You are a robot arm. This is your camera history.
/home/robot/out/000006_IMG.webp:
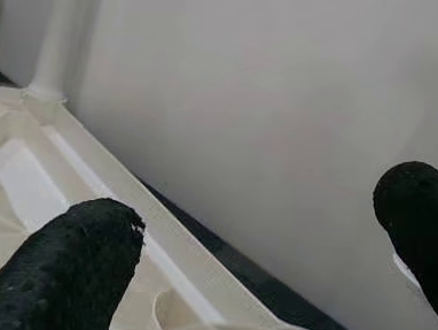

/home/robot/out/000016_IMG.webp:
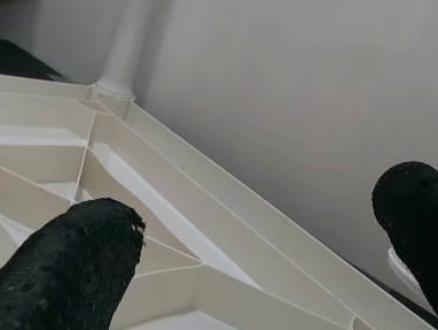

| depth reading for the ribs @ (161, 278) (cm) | 28 |
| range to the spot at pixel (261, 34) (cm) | 50 |
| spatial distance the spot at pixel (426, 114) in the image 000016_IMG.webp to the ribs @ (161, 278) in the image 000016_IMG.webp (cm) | 29 |
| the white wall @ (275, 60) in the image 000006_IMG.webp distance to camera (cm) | 45 |
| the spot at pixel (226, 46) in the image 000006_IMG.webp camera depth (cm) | 48 |
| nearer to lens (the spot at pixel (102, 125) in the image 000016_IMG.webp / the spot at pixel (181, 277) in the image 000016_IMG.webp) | spot at pixel (181, 277) in the image 000016_IMG.webp |
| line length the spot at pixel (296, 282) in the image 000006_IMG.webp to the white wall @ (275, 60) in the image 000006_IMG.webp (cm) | 21 |
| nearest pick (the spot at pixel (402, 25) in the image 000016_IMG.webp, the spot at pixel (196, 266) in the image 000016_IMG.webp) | spot at pixel (196, 266) in the image 000016_IMG.webp |
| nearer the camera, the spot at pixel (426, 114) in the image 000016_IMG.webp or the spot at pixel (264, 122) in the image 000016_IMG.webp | spot at pixel (426, 114) in the image 000016_IMG.webp |
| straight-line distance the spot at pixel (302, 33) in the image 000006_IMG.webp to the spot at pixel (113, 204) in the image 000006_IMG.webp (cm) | 37 |
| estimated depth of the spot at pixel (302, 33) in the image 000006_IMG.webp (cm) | 43 |
